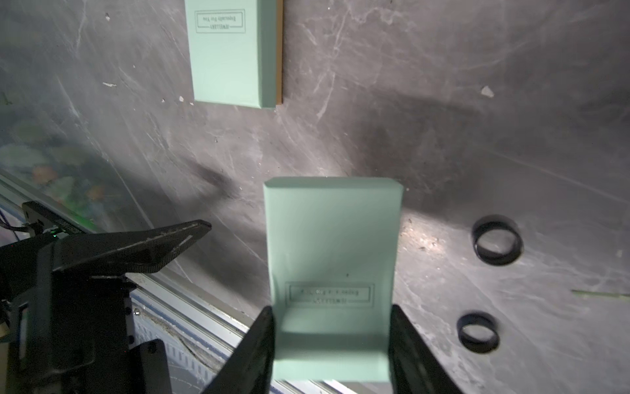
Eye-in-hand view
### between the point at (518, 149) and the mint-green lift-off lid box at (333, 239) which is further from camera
The point at (518, 149)

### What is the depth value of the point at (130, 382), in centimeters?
15.4 centimeters

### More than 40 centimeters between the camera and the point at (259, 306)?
No

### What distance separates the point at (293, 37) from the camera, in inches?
5.4 inches

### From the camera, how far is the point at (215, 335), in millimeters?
255 millimeters

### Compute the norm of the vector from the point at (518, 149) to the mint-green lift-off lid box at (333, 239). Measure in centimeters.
10.5 centimeters

